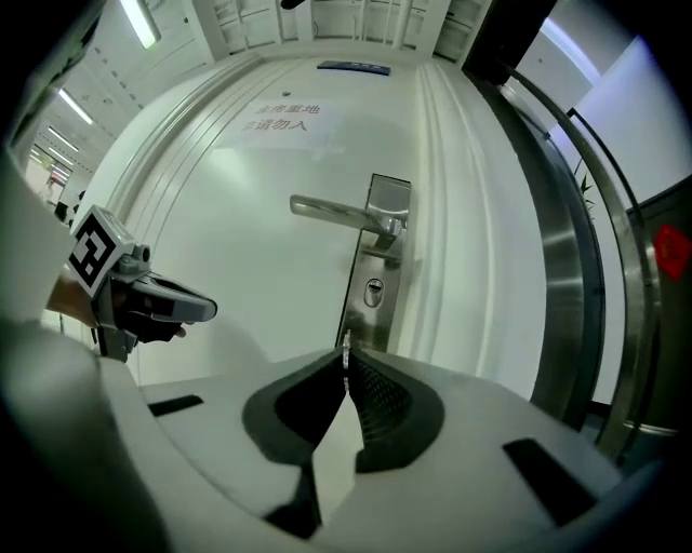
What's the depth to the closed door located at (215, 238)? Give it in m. 0.233 m
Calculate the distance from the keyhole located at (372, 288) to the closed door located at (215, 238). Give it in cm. 27.3 cm
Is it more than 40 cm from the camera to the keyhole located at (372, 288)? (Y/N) N
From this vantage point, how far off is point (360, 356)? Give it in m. 0.094 m
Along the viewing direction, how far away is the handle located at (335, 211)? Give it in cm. 17.2 cm
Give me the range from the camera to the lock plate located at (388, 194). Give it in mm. 249 mm
